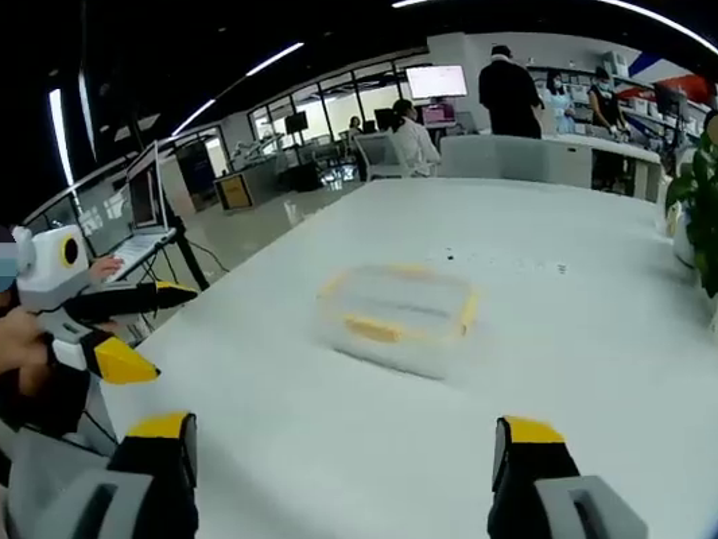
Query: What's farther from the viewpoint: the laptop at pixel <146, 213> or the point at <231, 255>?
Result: The point at <231, 255>
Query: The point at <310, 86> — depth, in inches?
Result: 202.0 in
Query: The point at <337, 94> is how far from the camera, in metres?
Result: 5.198 m
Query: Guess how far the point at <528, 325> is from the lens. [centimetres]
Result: 32.4 cm
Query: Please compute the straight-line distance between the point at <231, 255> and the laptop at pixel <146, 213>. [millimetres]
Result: 2373 mm
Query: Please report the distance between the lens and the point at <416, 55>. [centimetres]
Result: 428.3 cm
